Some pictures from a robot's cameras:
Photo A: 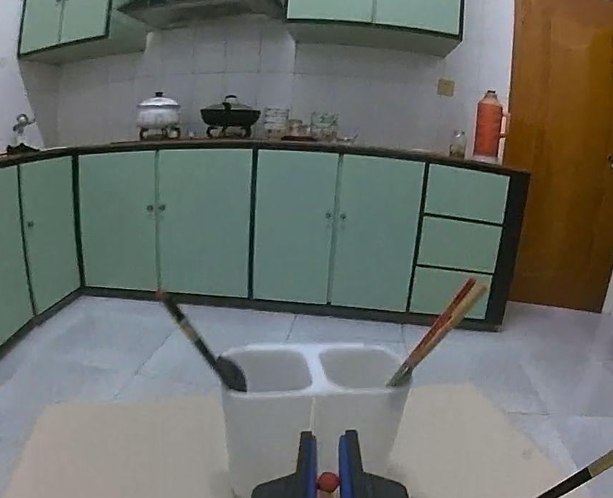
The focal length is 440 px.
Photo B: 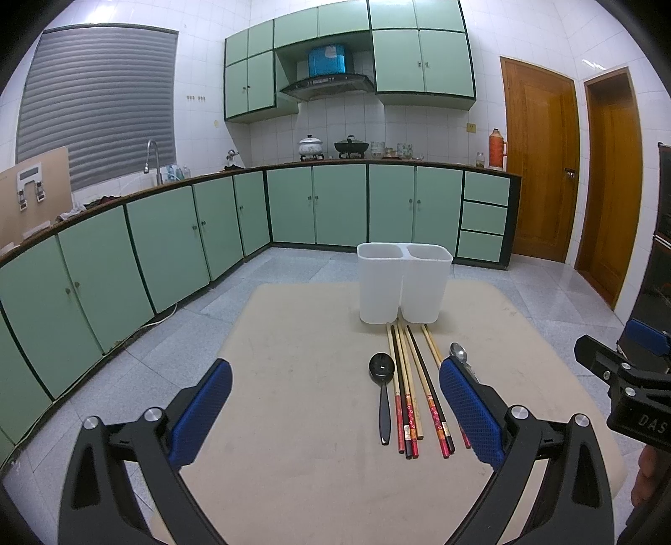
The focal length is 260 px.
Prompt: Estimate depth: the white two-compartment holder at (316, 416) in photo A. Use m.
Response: 0.32

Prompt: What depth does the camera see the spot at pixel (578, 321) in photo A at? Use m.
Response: 2.21

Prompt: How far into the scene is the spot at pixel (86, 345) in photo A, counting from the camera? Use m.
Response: 1.63

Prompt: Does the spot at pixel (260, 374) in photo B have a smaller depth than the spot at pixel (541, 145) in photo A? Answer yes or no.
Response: yes

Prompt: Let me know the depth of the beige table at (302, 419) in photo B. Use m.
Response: 0.27

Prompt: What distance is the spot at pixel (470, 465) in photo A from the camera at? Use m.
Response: 0.39

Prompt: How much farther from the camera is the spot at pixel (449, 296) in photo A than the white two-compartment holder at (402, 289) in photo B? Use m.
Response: 1.54

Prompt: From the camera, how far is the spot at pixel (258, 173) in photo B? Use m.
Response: 2.04

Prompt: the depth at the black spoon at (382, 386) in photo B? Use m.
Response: 0.31

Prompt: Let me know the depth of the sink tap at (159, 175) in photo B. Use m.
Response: 1.46

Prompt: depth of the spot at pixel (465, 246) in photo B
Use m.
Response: 1.82

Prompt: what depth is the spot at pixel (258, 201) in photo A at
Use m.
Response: 1.95

